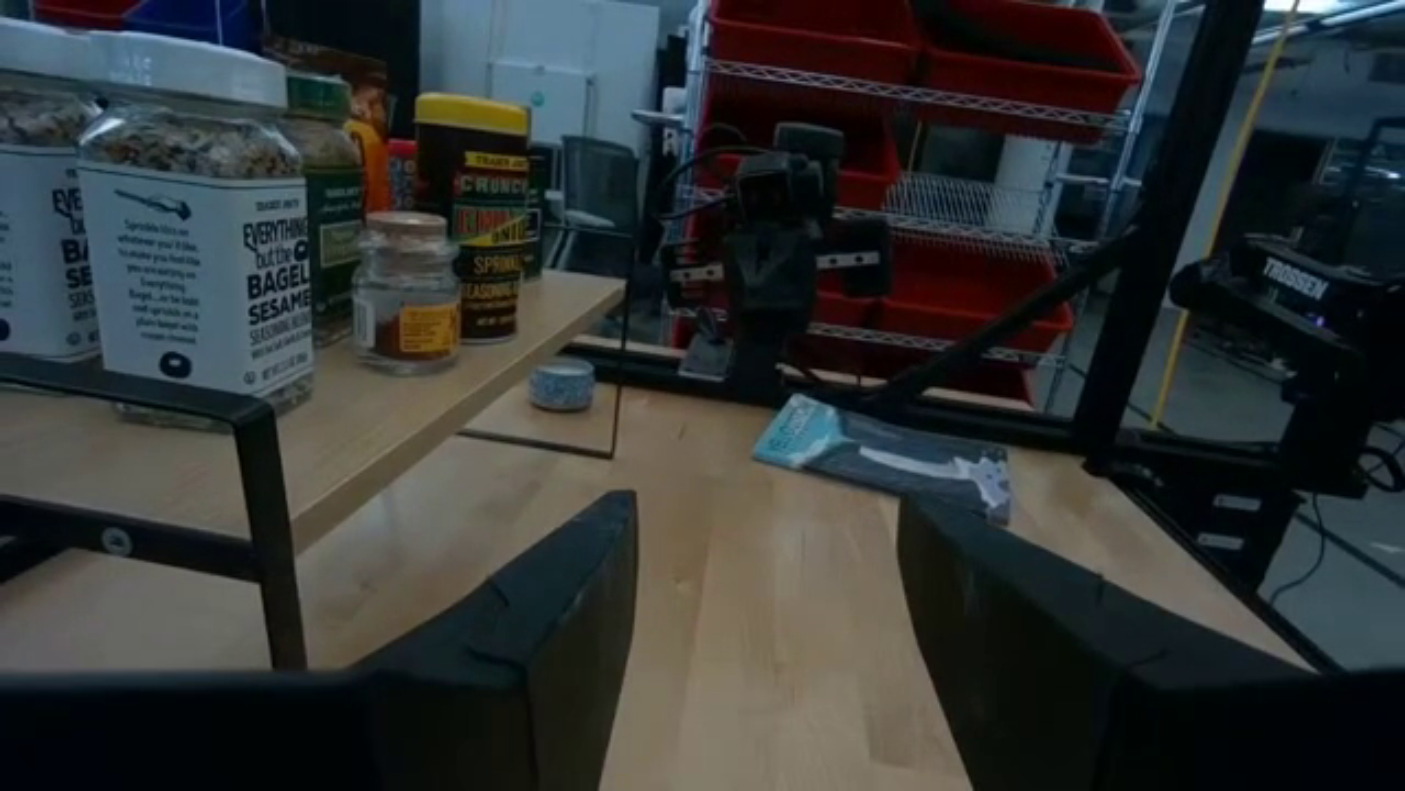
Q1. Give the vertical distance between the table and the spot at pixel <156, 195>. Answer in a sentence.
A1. The spot at pixel <156, 195> is 0.215 m above the table.

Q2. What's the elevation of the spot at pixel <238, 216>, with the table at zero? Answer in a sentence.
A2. The spot at pixel <238, 216> is 0.211 m above the table.

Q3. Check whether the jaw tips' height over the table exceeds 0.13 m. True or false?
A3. true

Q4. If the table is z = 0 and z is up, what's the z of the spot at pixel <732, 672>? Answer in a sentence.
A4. Measured up from the table, the spot at pixel <732, 672> is at 0.000 m.

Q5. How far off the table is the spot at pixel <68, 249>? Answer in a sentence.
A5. Measured up from the table, the spot at pixel <68, 249> is at 0.191 m.

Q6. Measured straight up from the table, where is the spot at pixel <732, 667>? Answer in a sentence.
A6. Relative to the table, the height of the spot at pixel <732, 667> is 0.000 m.

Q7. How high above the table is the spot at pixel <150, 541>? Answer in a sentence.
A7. Relative to the table, the height of the spot at pixel <150, 541> is 0.142 m.

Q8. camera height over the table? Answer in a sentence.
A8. The lens's height over the table is 0.244 m.

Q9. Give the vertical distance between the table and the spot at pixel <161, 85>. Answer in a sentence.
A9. The spot at pixel <161, 85> is 0.242 m above the table.

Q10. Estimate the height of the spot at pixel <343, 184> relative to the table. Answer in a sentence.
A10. Relative to the table, the height of the spot at pixel <343, 184> is 0.212 m.

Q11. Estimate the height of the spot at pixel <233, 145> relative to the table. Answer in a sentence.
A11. Measured up from the table, the spot at pixel <233, 145> is at 0.229 m.

